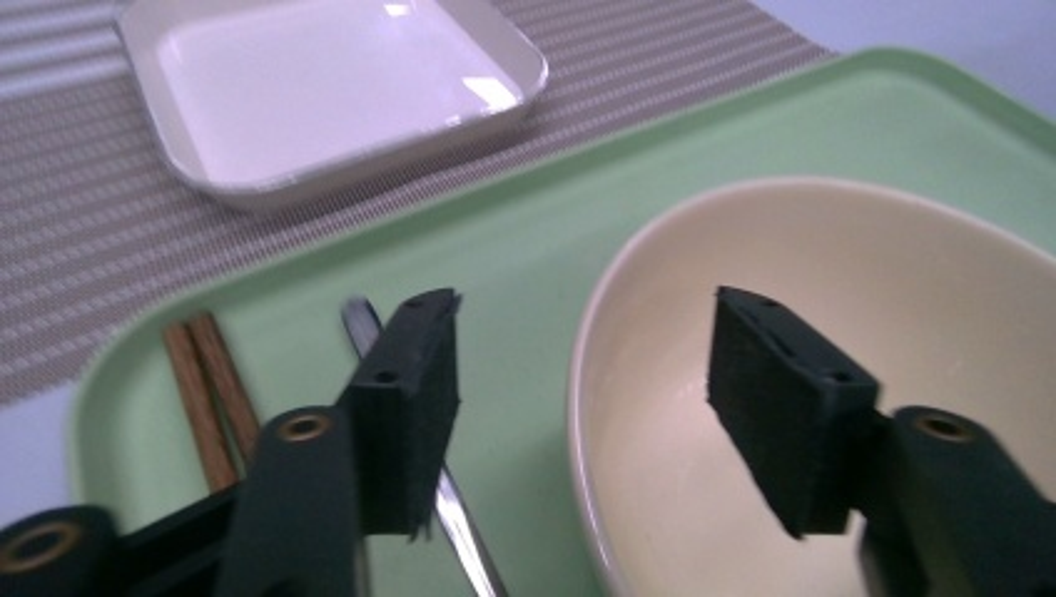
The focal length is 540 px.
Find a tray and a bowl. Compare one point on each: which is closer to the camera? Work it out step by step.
Tray: pixel (310, 93), depth ≈ 23.4 cm
Bowl: pixel (917, 284), depth ≈ 13.7 cm
Compare the depths: 13.7 < 23.4
Closer: bowl
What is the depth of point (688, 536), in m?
0.14
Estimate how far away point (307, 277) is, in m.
0.17
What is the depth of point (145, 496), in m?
0.14
